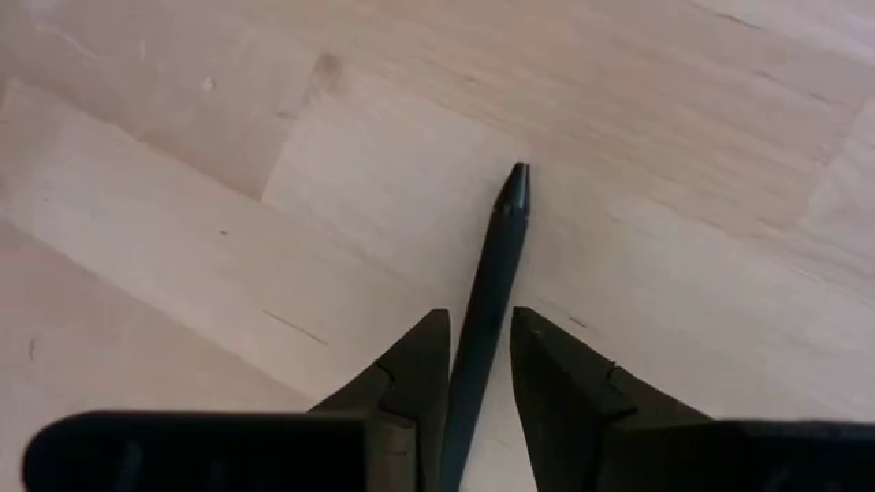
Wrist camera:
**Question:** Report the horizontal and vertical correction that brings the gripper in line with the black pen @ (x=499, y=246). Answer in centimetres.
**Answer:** 0.5 centimeters to the right, 1.6 centimeters up

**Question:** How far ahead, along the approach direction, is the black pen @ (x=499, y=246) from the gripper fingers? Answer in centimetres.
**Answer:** 1.5 centimeters

